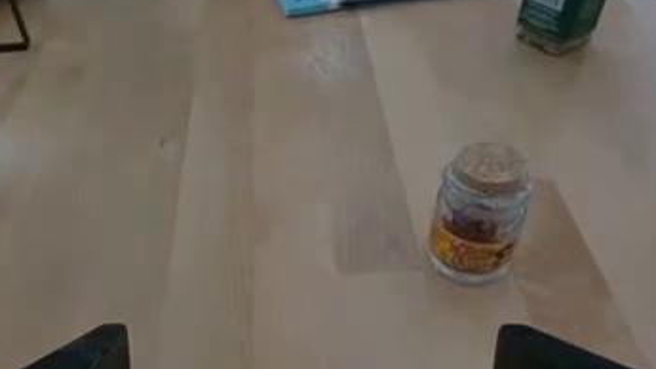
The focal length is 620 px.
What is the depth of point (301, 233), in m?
0.325
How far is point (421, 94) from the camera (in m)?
0.411
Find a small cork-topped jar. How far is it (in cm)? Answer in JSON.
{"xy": [485, 185], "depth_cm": 26.2}
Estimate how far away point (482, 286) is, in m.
0.292
